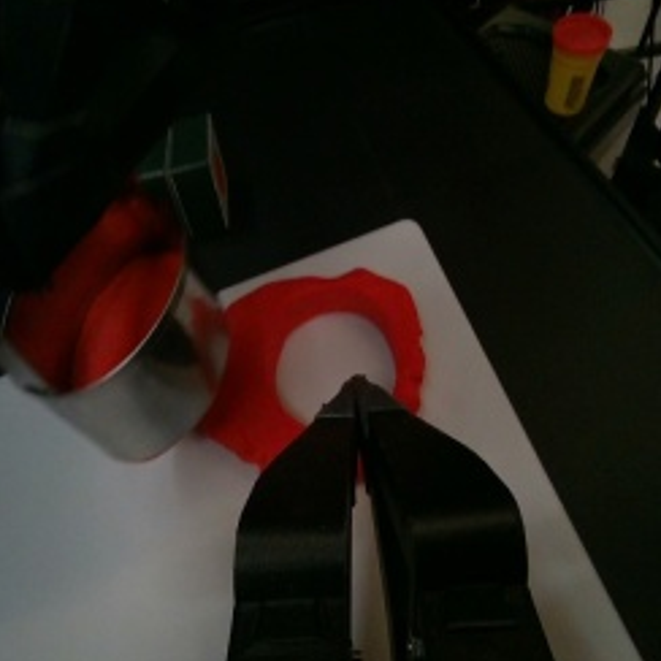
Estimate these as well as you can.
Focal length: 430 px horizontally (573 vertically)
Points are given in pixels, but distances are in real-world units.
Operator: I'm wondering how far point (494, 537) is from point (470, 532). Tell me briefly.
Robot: The distance from point (470, 532) to point (494, 537) is 0.004 m.
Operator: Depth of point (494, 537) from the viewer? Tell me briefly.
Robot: Point (494, 537) has a depth from the camera of 0.070 m.
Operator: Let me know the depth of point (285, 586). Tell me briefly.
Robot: From the lens, point (285, 586) is about 0.070 m away.
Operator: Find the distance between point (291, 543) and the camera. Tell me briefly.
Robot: The z-distance from the camera to point (291, 543) is 0.071 m.
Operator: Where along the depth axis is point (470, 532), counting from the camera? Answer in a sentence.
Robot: Seen from the camera, point (470, 532) lies at a depth of 0.071 m.
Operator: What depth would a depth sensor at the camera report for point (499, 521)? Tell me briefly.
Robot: The distance from the camera to point (499, 521) is 0.071 m.
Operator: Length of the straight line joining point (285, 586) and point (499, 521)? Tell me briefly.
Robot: Point (285, 586) and point (499, 521) sit about 0.037 m from each other.
